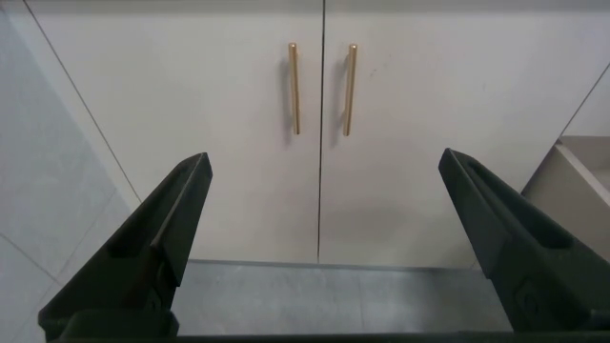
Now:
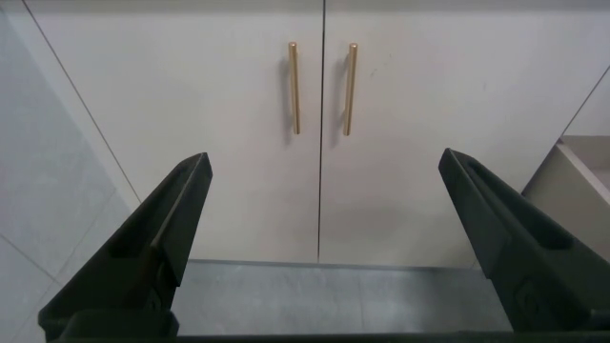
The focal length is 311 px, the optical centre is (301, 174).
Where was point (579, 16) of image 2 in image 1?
[577, 17]
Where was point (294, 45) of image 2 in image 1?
[293, 46]
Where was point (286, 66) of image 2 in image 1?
[286, 67]
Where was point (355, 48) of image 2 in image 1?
[354, 48]
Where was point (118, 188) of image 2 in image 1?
[118, 188]
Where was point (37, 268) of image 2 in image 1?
[38, 268]
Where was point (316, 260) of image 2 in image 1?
[316, 261]
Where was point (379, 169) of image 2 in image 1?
[379, 169]
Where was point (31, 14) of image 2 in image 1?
[33, 15]
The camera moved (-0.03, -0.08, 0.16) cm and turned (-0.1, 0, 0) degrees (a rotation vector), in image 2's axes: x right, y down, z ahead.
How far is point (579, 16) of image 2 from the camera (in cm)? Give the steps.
Match in image 1: (577, 17)
Lens distortion: small
Corrected for the turn = (577, 17) rotated by (0.1, 0, 0) degrees = (577, 16)
Shift in x = 577 − 579 = -2 px, too small to triangulate
Estimated depth ≈ 36.0 cm
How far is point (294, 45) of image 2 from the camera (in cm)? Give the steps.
Match in image 1: (293, 46)
Lens distortion: small
Corrected for the turn = (293, 46) rotated by (0.1, 0, 0) degrees = (293, 45)
Shift in x = 293 − 294 = -1 px, too small to triangulate
Estimated depth ≈ 37.4 cm
